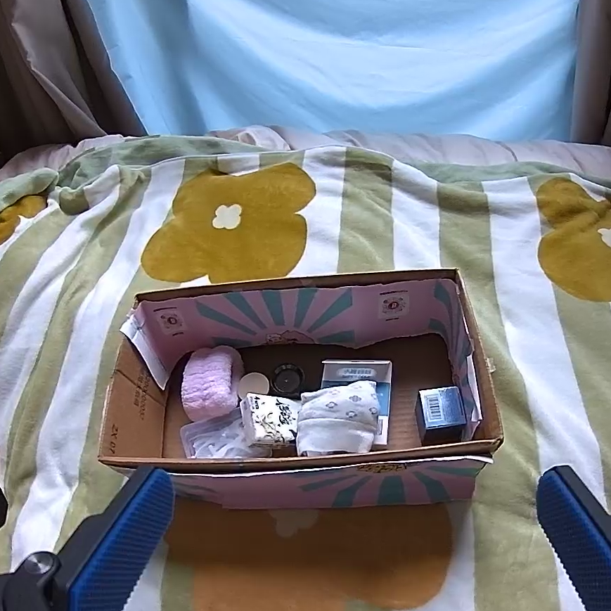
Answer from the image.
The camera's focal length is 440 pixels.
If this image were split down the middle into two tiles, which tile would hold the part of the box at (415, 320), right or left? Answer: Right
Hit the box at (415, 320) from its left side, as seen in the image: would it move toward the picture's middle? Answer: No
